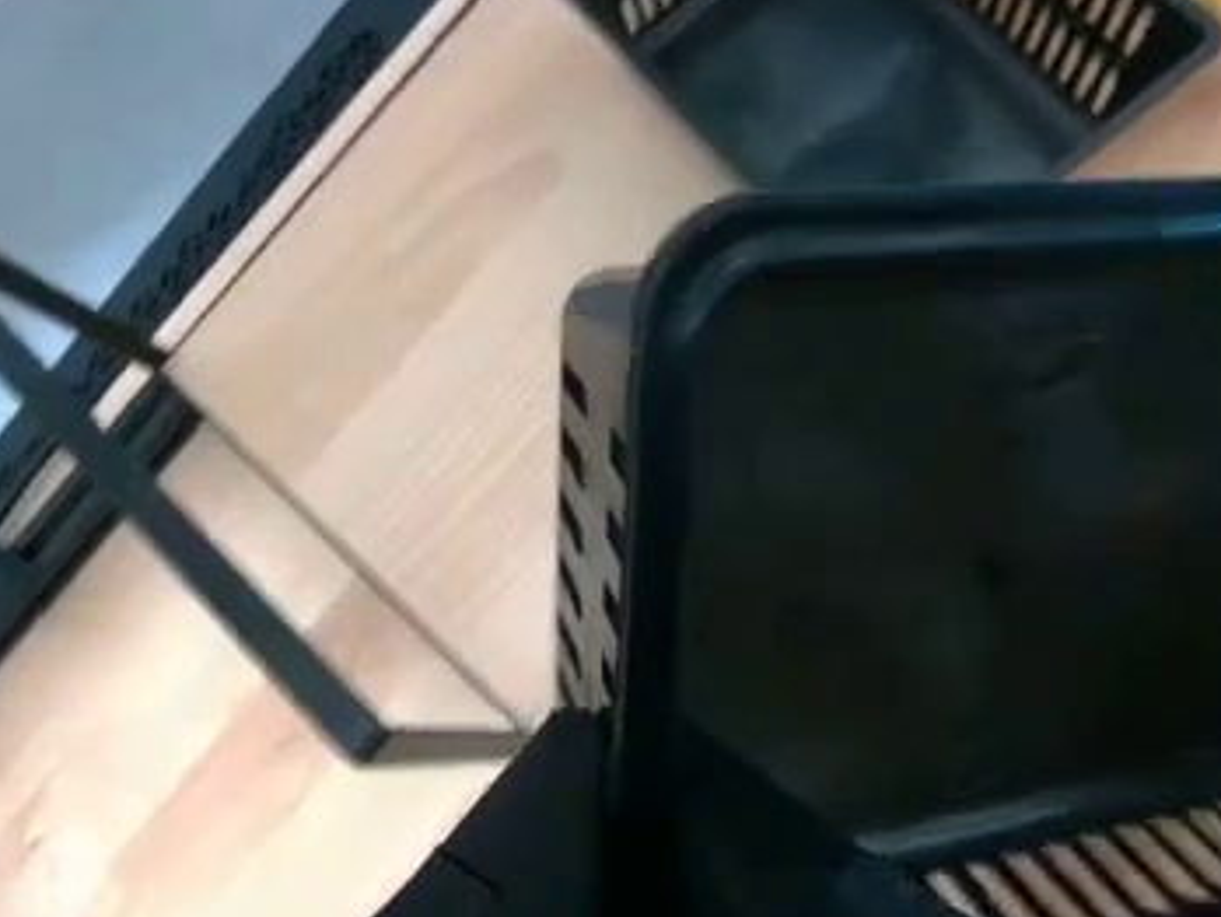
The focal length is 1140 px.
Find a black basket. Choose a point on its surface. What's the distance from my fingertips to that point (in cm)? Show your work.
Where the fingertips would meet: pixel (605, 763), depth ≈ 11.0 cm
Black basket: pixel (876, 50), depth ≈ 37.0 cm
Ahead = object depth - fingertip depth = 37.0 - 11.0 = 26.0 cm
Right of the fingertips ≈ 11.3 cm
Down from the fingertips ≈ -18.8 cm
Straight-line distance = sqrt(ahead^2 + right^2 + down^2) = sqrt(26.0^2 + 11.3^2 + (-18.8)^2) = 34.0 cm
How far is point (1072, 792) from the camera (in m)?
0.19
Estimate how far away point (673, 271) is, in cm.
8.6
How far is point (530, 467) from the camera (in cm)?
37.2
